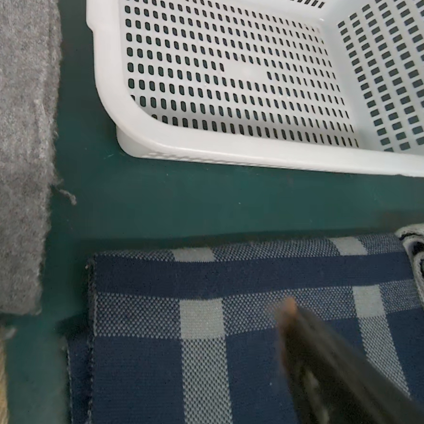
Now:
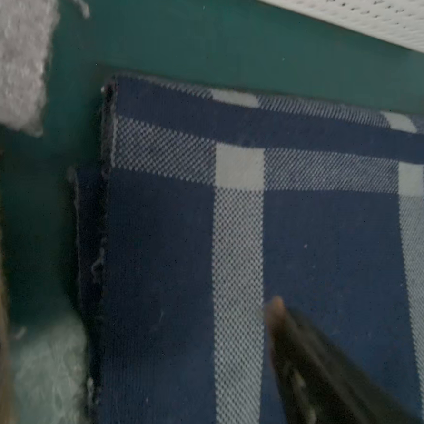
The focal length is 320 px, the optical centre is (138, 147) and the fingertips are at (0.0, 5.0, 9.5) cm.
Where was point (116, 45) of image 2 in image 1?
[98, 221]
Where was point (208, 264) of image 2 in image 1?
[181, 414]
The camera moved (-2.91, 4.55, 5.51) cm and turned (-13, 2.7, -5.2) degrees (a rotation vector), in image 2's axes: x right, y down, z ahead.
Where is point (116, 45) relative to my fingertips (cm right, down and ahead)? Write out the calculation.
Match in image 1: (98, 221)
Lens distortion: small, but non-square pixels can throw off triangulation
Estimated depth: about 16.9 cm
Right of the camera: about -1.2 cm
Down from the camera: about -5.0 cm
From the fingertips = (right, down, depth) - fingertips = (-1.2, -5.0, 16.9) - (0.0, 5.0, 9.5) = (-1.2, -10.0, 7.4) cm
If I closed now, would that point be between the fingertips? no
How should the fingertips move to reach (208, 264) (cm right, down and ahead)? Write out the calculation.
Match in image 1: (181, 414)
Lens distortion: small
Corrected for the turn = (181, 414) rotated by (13, -2.7, 5.2) degrees = (143, 310)
Shift in x = 143 - 208 = -65 px
Pixels from centre = 143 - 138 = 5 px
Depth = (focal length * move right - pixels from centre * move ahead) / shift = (320 * (-2.91) - 5 * 5.51) / (-65) = (-931.2 - 27.55) / (-65) = -958.75 / (-65) = 14.8 cm
Right of the camera: about 3.2 cm
Down from the camera: about 5.0 cm
From the fingertips = (right, down, depth) - fingertips = (3.2, 5.0, 14.8) - (0.0, 5.0, 9.5) = (3.2, 0.0, 5.3) cm
If I closed now, would that point be between the fingertips? no
